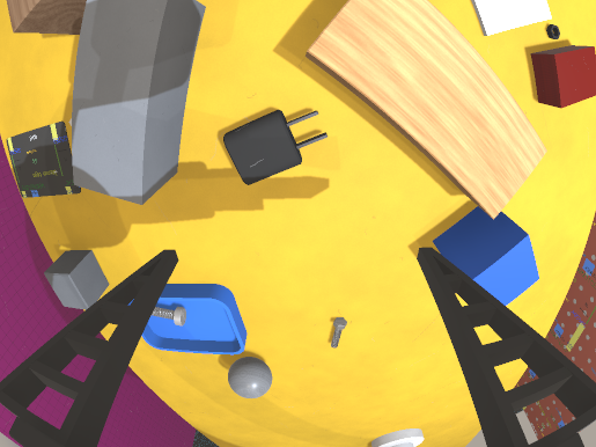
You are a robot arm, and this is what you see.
how far do I still have to push forward to be even with the charger @ 266,146
[A] 6 cm
[B] 1 cm
[C] 12 cm
[D] 3 cm
Answer: [A]
how far do I still have to push forward to be even with the block @ 431,88
[A] 18 cm
[B] 11 cm
[C] 4 cm
[D] 6 cm
Answer: [C]
how far do I still have to push forward to be even with the cube @ 491,254
[A] 3 cm
[B] 2 cm
[C] 6 cm
Answer: [A]
